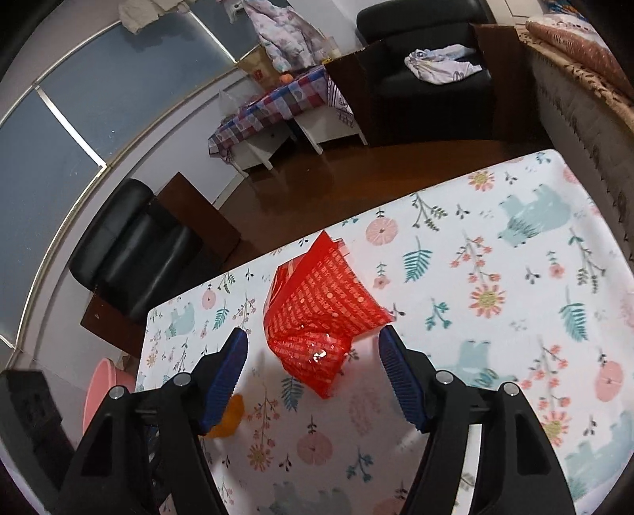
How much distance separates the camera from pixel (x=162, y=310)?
28.4 centimeters

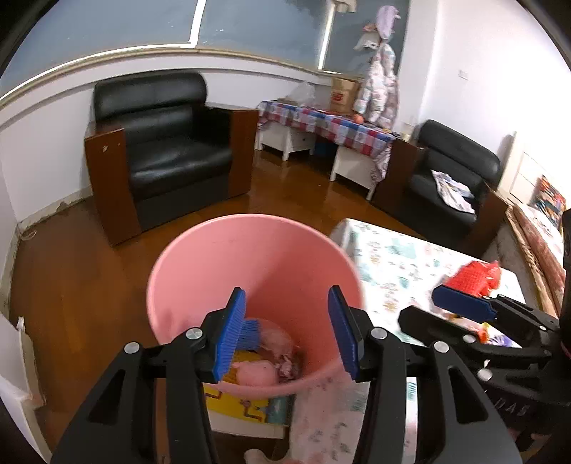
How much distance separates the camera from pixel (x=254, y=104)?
177.3 centimeters

